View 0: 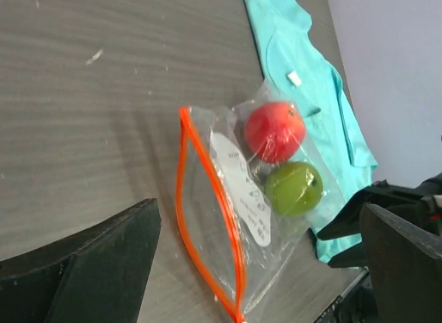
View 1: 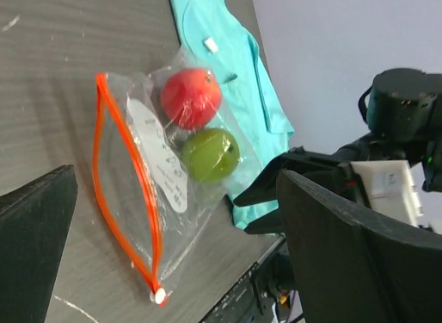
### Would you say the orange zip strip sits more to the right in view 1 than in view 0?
no

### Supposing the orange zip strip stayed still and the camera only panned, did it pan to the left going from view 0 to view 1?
no

